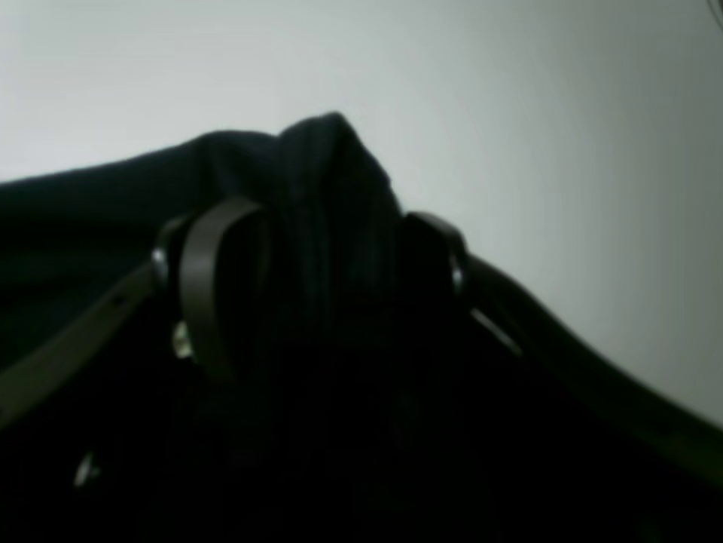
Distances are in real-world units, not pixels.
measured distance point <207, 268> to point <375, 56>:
13 cm
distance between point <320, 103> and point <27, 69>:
10 cm
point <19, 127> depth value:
12 cm
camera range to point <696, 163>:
22 cm
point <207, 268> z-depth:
8 cm
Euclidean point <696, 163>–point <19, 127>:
29 cm
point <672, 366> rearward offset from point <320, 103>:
4 cm
